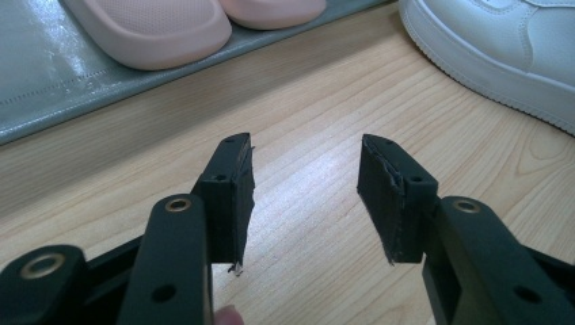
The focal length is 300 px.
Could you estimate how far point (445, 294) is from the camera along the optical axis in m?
0.067

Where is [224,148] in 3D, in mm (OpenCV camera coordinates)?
(-20, -5, 96)

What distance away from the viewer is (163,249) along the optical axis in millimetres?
59

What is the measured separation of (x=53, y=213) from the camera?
0.149m

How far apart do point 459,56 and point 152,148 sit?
250 millimetres

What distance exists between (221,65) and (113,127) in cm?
8.9

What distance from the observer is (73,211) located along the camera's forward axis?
0.150 metres

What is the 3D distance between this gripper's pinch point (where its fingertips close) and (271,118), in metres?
0.101

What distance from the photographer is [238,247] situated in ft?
0.269

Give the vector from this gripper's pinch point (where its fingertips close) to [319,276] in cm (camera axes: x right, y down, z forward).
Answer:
(1.2, 6.4, 4.5)

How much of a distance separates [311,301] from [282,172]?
7.4 centimetres

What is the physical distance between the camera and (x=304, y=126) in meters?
0.205

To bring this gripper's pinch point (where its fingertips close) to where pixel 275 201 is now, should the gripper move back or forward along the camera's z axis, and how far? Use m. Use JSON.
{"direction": "forward", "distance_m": 0.064}

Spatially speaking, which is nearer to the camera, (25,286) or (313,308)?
(25,286)

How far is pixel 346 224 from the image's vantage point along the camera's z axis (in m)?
0.171

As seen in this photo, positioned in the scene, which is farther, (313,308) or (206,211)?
(313,308)

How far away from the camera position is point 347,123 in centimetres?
21.3

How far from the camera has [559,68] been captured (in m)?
0.217

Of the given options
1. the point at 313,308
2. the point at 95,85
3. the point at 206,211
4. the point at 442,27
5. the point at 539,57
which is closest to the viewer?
the point at 206,211

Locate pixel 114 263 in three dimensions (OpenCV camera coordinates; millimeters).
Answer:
(-39, 23, 65)

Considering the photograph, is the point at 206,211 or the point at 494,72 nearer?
the point at 206,211

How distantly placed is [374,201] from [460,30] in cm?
21.9

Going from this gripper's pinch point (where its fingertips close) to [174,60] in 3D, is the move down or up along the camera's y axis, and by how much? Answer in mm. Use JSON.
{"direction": "up", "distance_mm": 61}

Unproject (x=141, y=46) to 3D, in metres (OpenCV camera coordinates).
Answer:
(-0.089, -0.071, 0.178)

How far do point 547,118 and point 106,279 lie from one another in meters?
0.317

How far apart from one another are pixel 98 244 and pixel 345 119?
0.552 feet

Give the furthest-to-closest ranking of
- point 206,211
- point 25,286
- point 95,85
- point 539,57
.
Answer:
point 539,57
point 95,85
point 206,211
point 25,286
